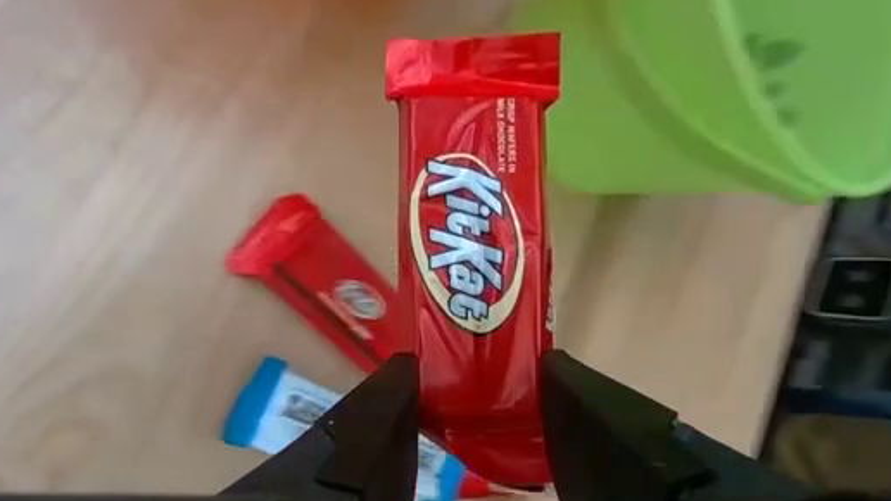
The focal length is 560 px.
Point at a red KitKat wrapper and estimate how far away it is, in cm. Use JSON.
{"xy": [473, 246], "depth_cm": 10.4}
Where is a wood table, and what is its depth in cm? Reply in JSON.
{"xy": [71, 230], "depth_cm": 17.6}
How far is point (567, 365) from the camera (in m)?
0.097
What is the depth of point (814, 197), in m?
0.178
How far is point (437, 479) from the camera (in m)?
0.217
